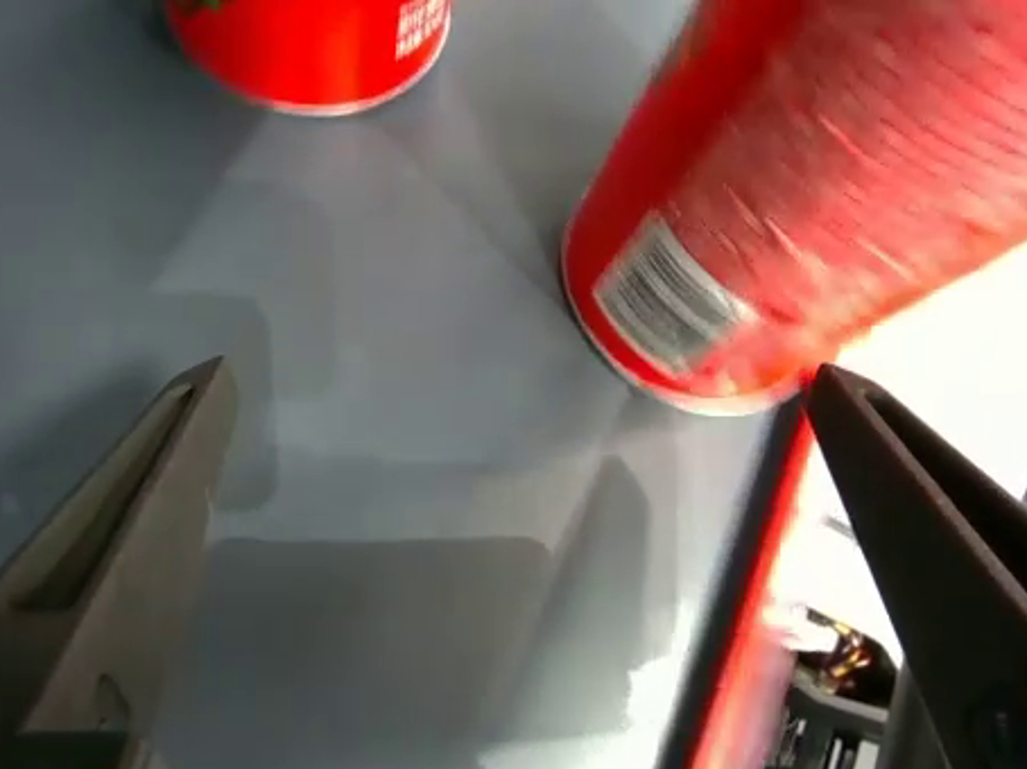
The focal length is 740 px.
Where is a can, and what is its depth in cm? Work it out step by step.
Pixel: (320, 57)
Opposite edges: (191, 57), (437, 57)
Apparent span = 437 - 191 = 246 px
Physical span ~ 5.6 cm
Depth = focal length * physical span / apparent span = 740 * 5.6 / 246 = 16.8 cm
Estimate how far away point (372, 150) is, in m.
0.174
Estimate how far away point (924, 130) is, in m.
0.086
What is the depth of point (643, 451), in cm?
16.3
